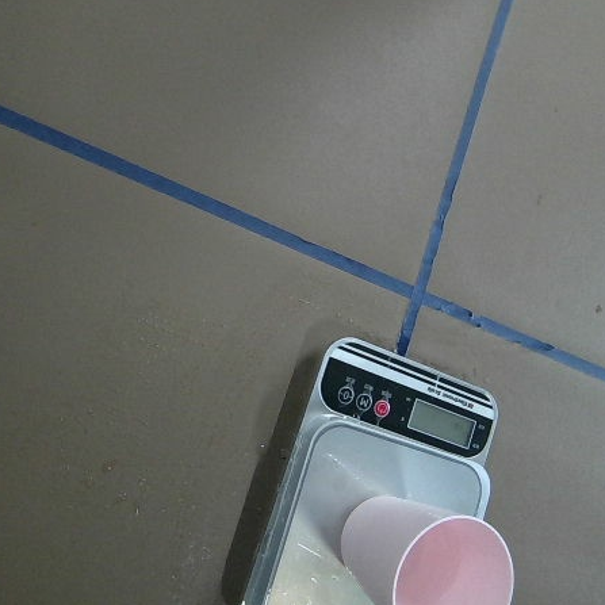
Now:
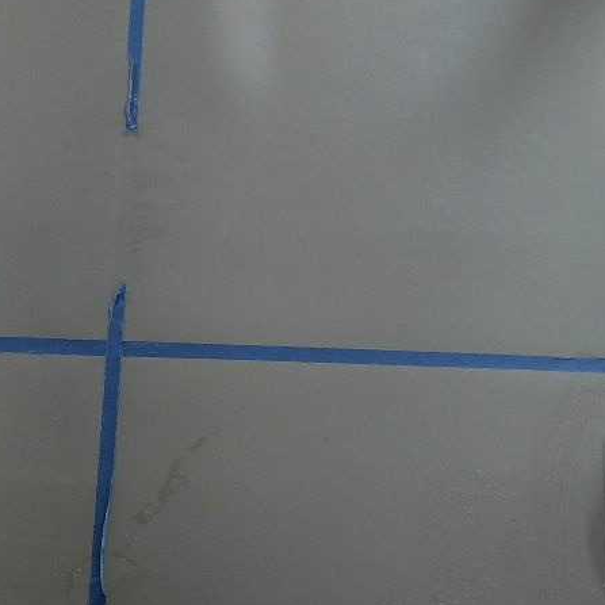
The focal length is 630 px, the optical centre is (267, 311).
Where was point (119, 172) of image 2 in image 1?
out of view
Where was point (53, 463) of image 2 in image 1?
out of view
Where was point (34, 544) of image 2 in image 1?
out of view
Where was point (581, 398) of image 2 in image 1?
[305, 282]
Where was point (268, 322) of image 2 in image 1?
[15, 85]
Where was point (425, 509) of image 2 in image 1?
[112, 327]
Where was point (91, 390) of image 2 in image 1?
out of view
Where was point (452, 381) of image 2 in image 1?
[188, 219]
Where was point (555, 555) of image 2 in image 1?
[222, 411]
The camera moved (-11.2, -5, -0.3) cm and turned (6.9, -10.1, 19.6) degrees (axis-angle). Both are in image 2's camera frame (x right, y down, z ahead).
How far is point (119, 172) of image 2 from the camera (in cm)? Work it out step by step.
In image 1: out of view, so can't triangulate
Depth ≈ 42.1 cm
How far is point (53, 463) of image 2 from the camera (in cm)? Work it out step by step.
In image 1: out of view, so can't triangulate
Depth ≈ 38.0 cm
